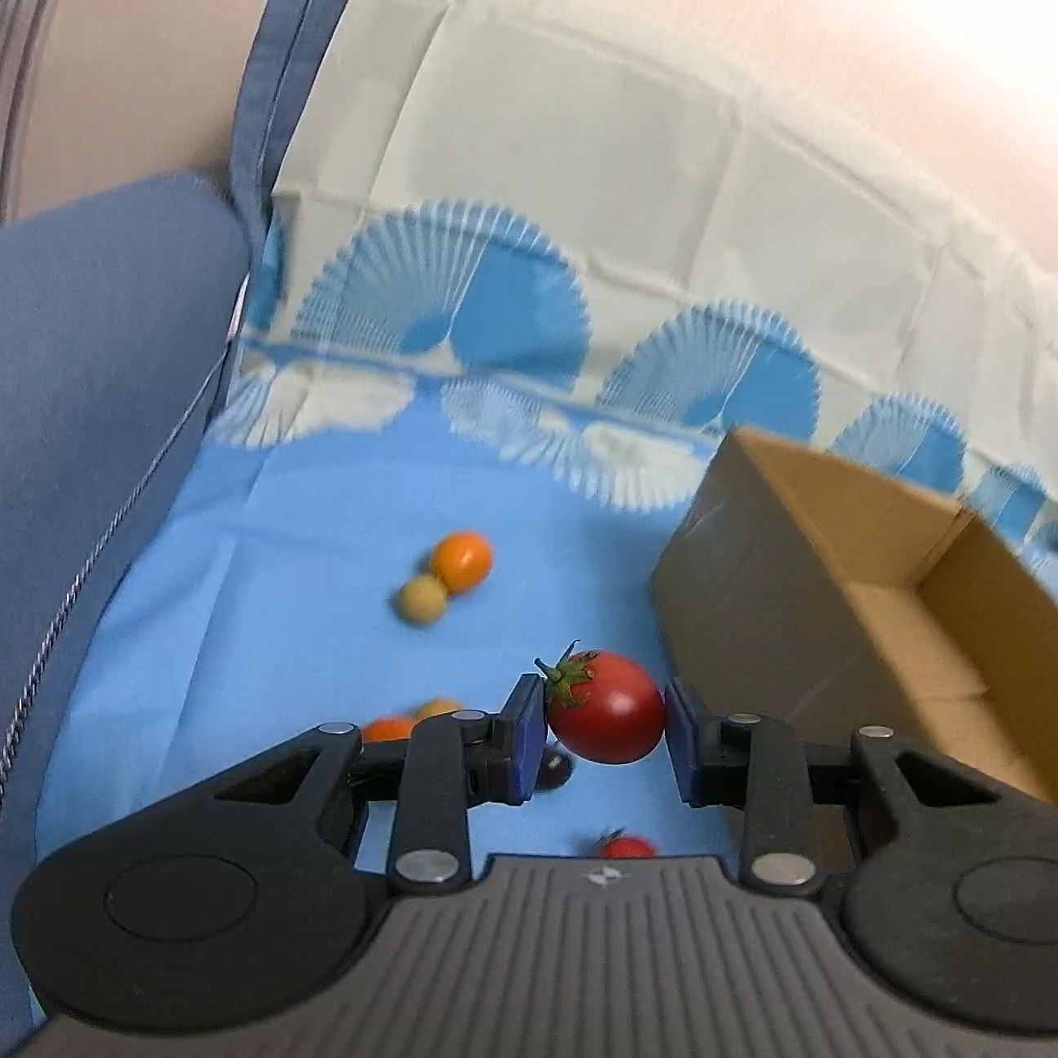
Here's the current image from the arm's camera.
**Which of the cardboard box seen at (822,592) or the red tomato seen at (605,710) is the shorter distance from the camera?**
red tomato

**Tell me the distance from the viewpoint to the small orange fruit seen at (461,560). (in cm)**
35.3

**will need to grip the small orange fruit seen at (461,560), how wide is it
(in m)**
0.036

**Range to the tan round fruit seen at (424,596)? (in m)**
0.328

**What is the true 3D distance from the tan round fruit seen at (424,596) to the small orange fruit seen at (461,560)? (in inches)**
1.4

